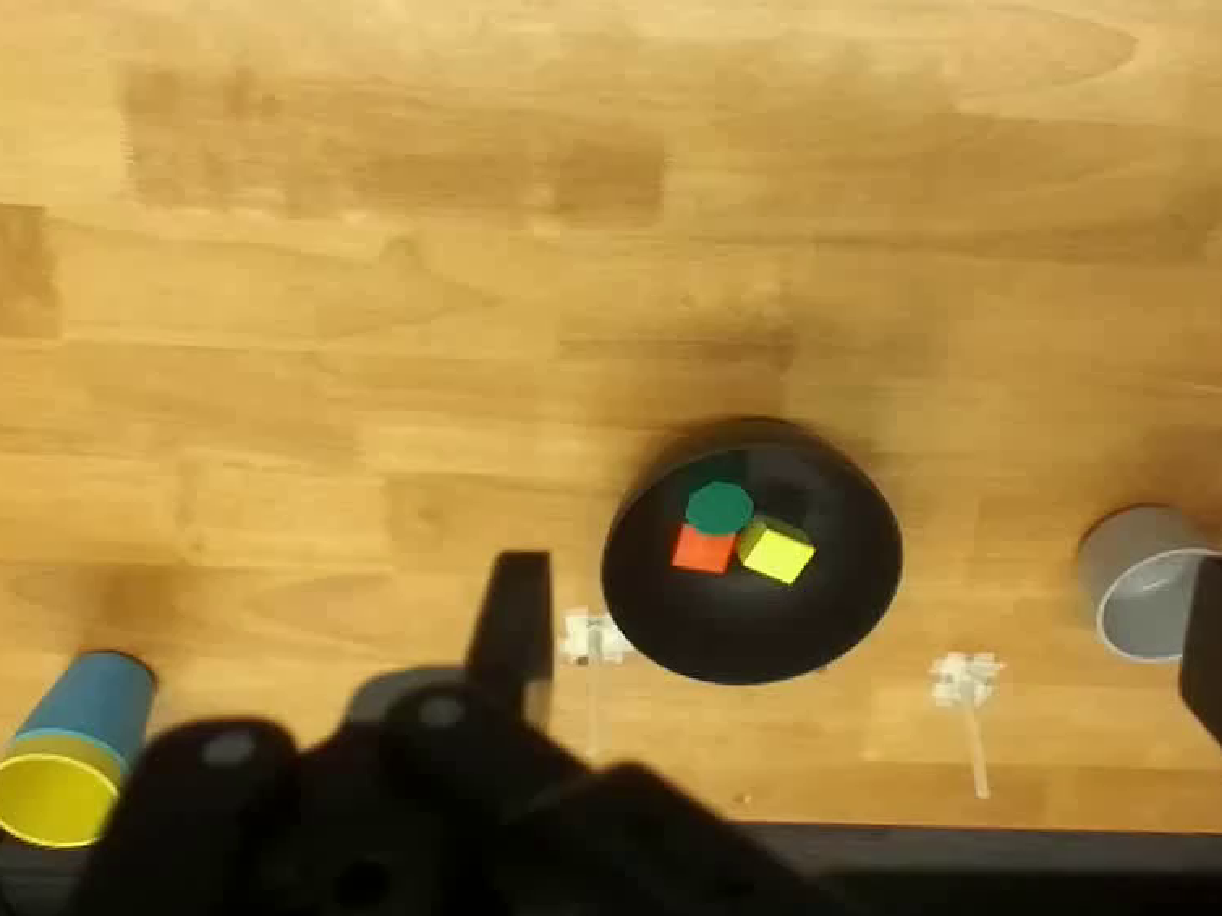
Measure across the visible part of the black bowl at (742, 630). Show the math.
Real size ≈ 16.9 cm
Edge pixels: (648, 477), (853, 645)
Apparent size = √((853 − 648)² + (645 − 477)²) = 265 px
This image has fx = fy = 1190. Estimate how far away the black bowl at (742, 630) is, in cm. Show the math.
Distance from the camera = focal length × real size / apparent size = 1190 × 16.9 / 265 = 75.9 cm
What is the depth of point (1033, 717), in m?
0.822
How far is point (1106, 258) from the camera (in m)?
0.643
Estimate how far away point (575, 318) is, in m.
0.653
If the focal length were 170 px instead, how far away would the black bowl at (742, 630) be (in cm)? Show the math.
Distance from the camera = focal length × real size / apparent size = 170 × 16.9 / 265 = 10.8 cm
